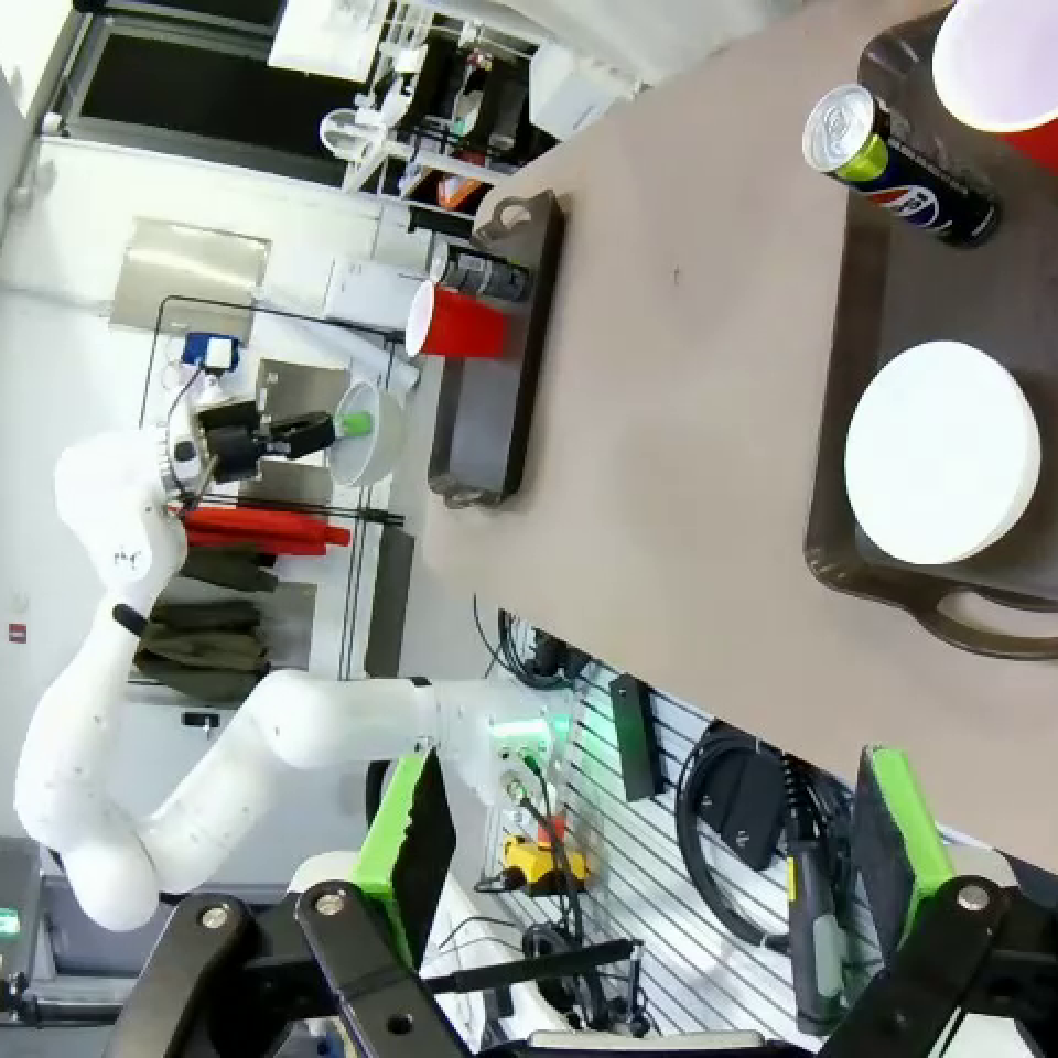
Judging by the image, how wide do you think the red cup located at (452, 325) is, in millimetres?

around 84mm

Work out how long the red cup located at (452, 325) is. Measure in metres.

around 0.126m

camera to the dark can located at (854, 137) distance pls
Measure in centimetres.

around 36.8cm

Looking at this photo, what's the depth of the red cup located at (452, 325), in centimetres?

around 95.7cm

